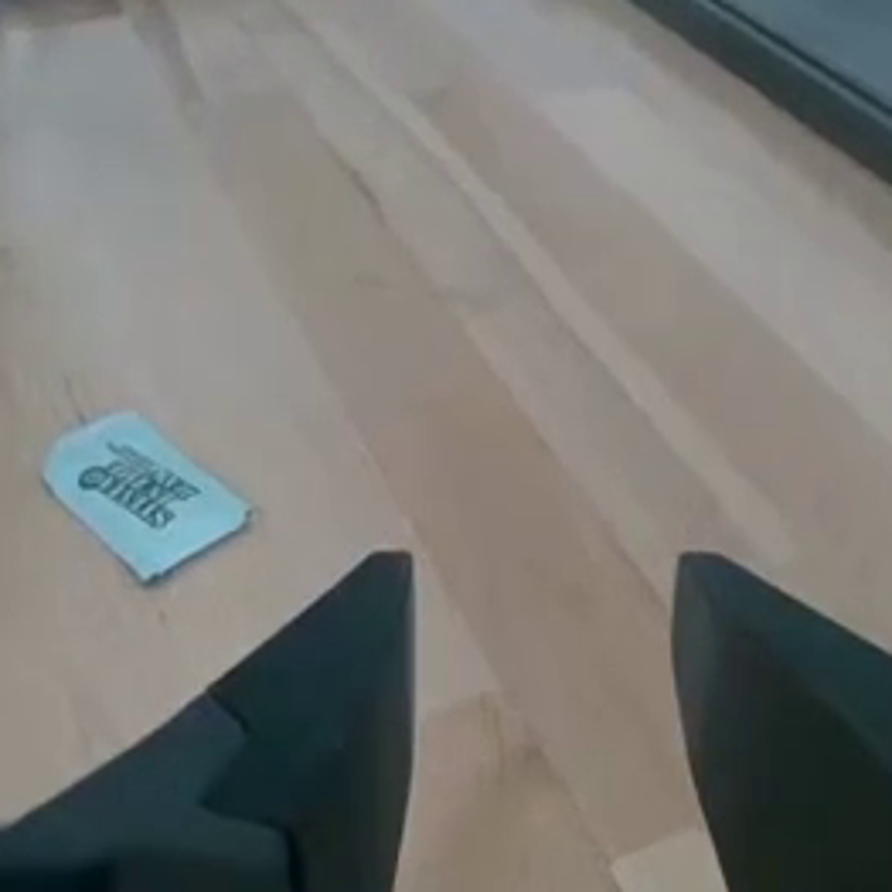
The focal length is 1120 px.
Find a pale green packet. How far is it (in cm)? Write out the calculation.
Location: (137, 491)
Edges: (100, 536), (180, 453)
Apparent span = sqrt((180 - 100)^2 + (536 - 453)^2) = 115 px
Actual span: about 3.3 cm
Distance = focal length * actual span / apparent span = 1120 * 3.3 / 115 = 32.1 cm
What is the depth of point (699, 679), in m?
0.097
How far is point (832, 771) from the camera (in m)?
0.072
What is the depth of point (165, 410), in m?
0.334
